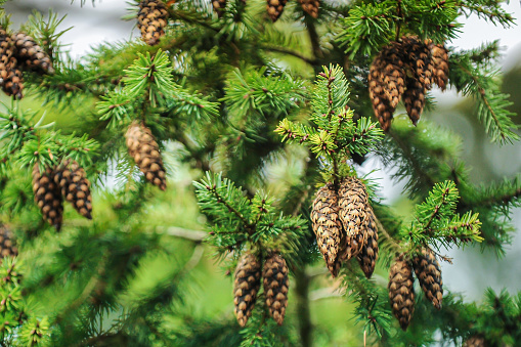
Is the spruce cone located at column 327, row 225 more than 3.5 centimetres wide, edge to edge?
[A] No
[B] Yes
[A]
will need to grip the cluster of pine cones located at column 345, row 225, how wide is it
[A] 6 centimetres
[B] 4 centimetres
[B]
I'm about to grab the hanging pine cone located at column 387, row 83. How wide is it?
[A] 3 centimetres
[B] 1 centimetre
[A]
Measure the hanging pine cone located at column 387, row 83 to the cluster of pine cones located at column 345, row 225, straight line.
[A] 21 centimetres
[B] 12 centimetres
[B]
